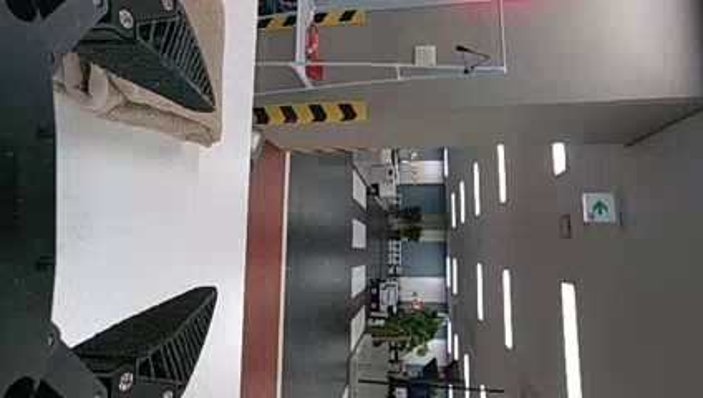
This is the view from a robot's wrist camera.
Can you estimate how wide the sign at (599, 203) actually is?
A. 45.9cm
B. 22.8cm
B

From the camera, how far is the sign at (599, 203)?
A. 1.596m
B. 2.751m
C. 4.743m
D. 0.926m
B

